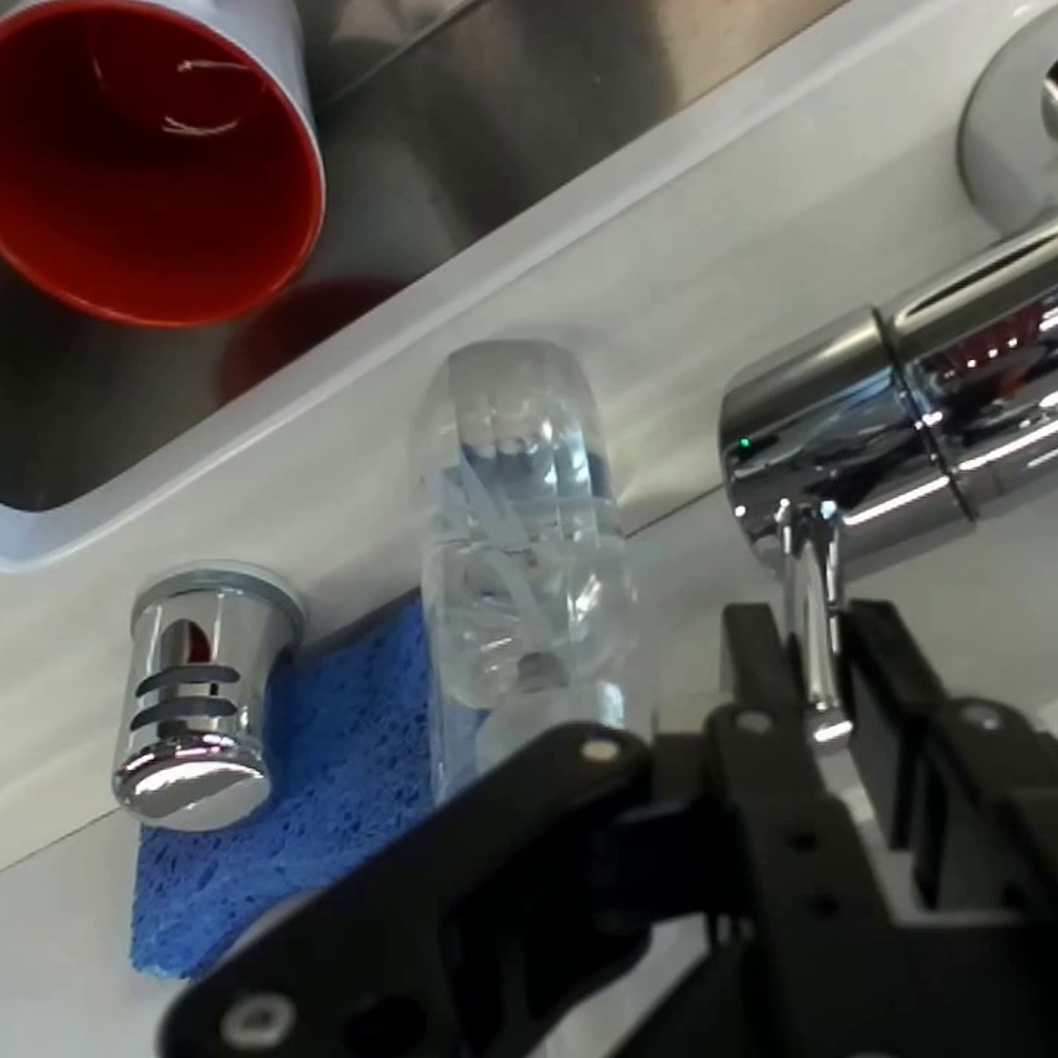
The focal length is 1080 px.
Quick one: is the blue sponge farther from the lens than the thin lever, or closer?
Farther.

Okay, so there's the chrome cap at column 206, row 691. Is the thin lever farther from the camera than that, or closer?
Closer.

With fingers that open to 5 cm, is the chrome cap at column 206, row 691 narrow enough for the gripper to close around it? Answer yes or no.
Yes.

